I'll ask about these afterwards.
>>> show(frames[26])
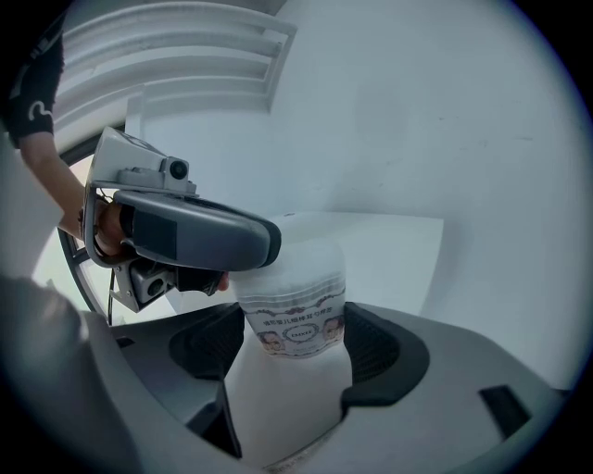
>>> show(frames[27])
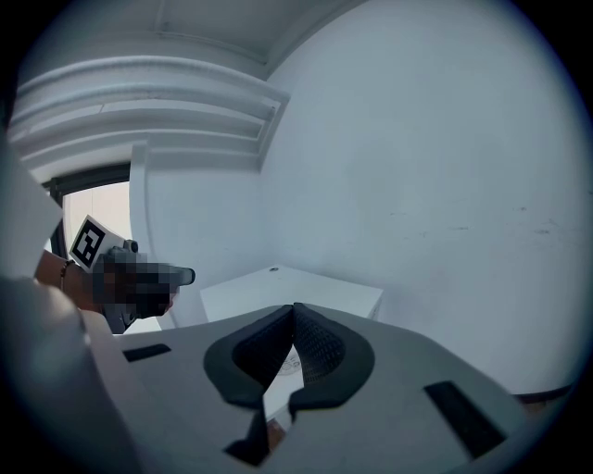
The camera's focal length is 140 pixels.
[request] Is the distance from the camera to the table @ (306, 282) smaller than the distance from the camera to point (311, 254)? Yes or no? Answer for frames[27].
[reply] yes
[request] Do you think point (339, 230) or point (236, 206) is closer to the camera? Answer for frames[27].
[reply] Point (339, 230), it seems.
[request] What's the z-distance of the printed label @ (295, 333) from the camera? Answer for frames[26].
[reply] Approximately 2.9 in.
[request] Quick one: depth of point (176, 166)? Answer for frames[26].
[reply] It's roughly 3.7 in from the lens.
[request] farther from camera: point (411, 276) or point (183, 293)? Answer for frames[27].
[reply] Point (183, 293), I'd say.
